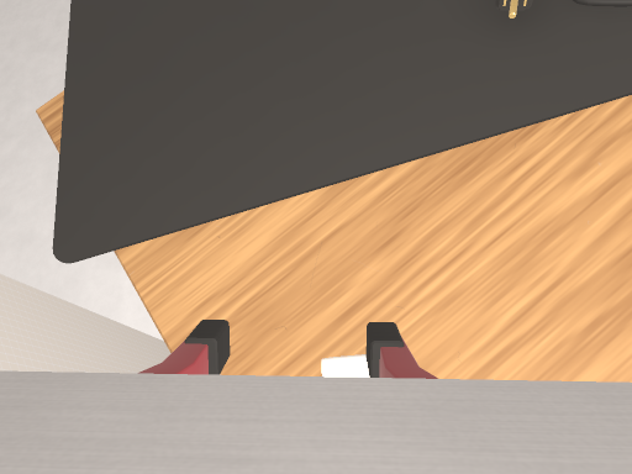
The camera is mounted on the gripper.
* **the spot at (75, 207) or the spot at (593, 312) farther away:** The spot at (75, 207)
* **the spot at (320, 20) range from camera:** 37.0 cm
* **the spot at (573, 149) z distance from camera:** 27.7 cm
